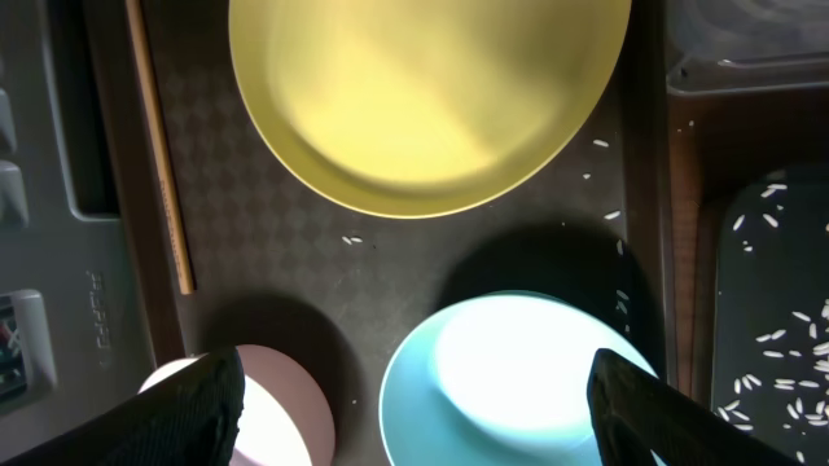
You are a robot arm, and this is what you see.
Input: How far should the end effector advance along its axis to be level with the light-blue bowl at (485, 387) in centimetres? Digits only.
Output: 9.5
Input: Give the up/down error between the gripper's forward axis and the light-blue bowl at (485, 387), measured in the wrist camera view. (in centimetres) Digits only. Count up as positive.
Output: -9.5
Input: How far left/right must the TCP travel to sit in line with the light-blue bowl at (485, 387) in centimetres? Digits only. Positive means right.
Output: 3.8
